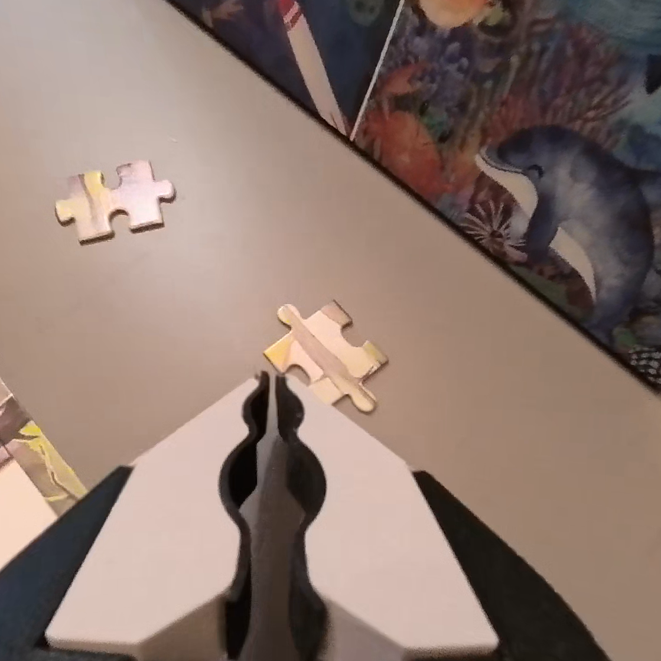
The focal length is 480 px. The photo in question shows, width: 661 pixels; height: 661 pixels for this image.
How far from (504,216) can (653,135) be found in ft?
0.148

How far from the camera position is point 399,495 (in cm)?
8.6

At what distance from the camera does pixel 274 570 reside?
143mm

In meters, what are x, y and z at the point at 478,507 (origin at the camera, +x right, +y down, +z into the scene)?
(0.049, 0.062, 0.159)

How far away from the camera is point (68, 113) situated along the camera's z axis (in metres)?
0.213

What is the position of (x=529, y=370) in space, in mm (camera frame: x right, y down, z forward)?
(70, 17, 182)

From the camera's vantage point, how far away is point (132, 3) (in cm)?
24.2

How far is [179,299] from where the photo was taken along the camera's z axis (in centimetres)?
18.1

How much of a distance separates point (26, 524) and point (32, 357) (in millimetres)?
61

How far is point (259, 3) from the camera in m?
0.212

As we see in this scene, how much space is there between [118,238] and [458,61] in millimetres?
133

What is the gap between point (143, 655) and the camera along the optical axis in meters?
0.053

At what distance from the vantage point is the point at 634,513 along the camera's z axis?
0.164 metres

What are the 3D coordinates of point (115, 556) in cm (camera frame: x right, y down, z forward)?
(-3.4, 3.6, 6.6)

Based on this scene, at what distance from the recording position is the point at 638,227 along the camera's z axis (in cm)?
16.5
